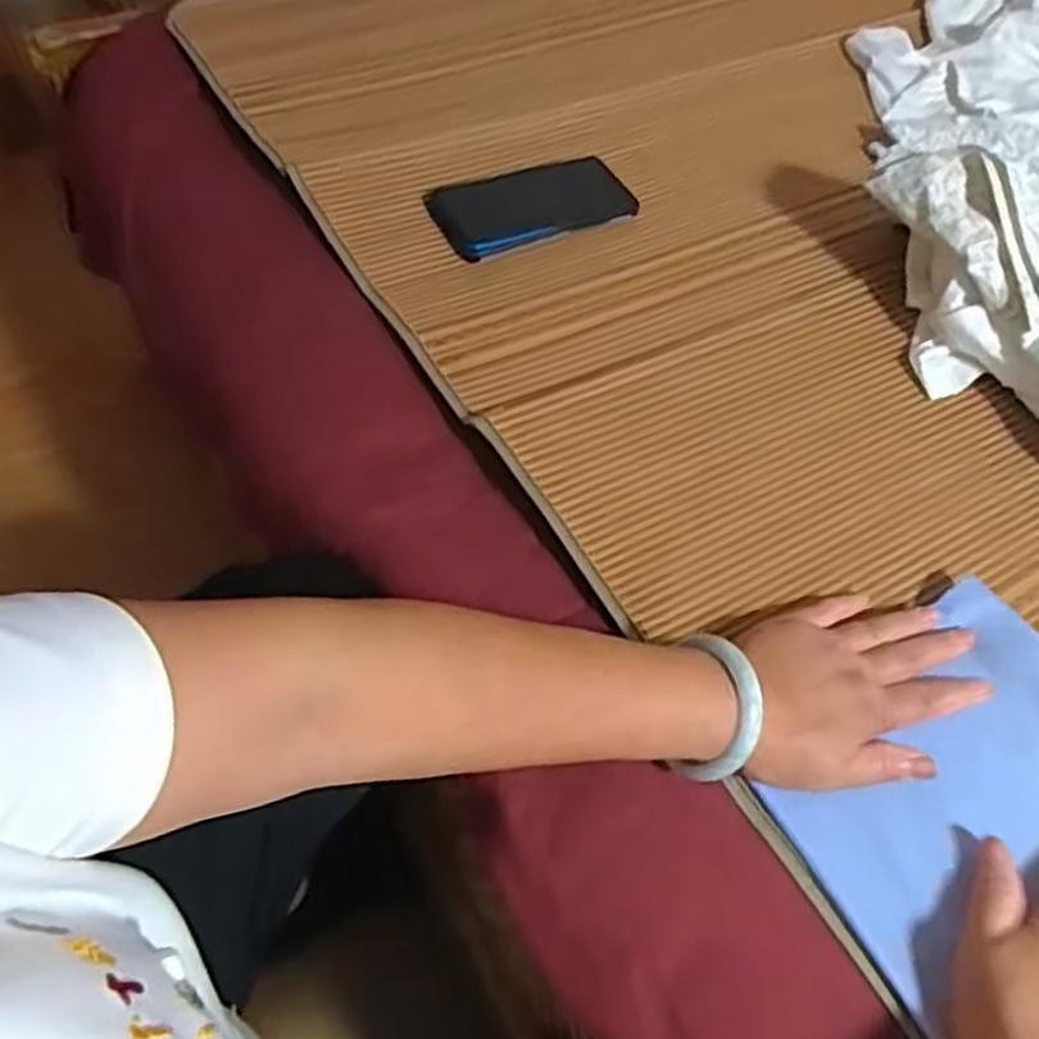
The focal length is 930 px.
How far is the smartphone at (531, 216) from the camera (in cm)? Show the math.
Edges: (440, 233), (622, 181)
Actual size across the line of sight: about 15.4 cm
Size in pixels = sqrt((622 - 440)^2 + (233 - 181)^2) = 189 px
Depth = focal length * actual size / size in pixels = 930 * 15.4 / 189 = 75.8 cm
